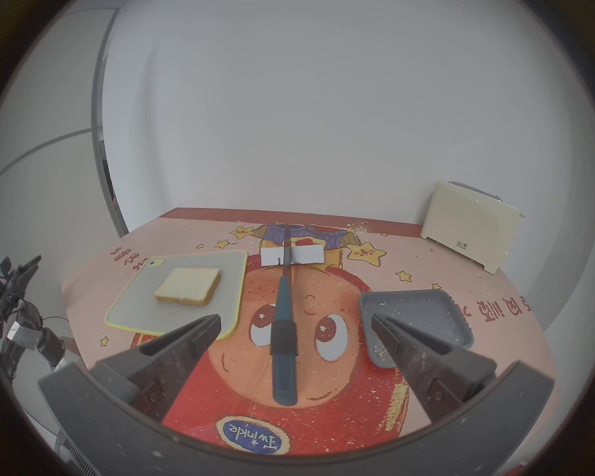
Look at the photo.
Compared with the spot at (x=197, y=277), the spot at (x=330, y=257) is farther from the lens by 6.7 cm.
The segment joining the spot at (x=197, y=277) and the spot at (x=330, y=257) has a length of 25.1 cm.
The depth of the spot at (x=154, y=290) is 22.6 cm.
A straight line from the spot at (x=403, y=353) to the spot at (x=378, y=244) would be 32.5 cm long.
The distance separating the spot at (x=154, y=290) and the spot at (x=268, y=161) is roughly 45.0 cm.
